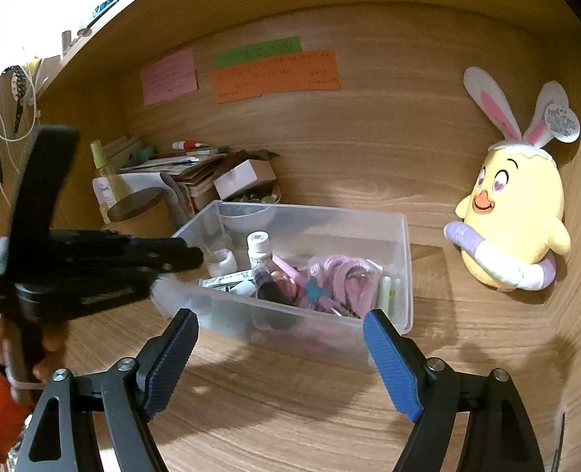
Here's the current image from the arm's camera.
[request] Which of these two is further from the camera: the spot at (355, 332), the spot at (140, 217)?
[reply] The spot at (140, 217).
[request] Which of these two is further from the camera: the spot at (324, 241), the spot at (317, 347)?
[reply] The spot at (324, 241).
[request] Which of these two is further from the camera: the spot at (217, 141), the spot at (262, 340)?
[reply] The spot at (217, 141).
[request] What's the distance from my viewpoint to the spot at (324, 180)? Report lengths in centimetres.
[reply] 39.5 centimetres.
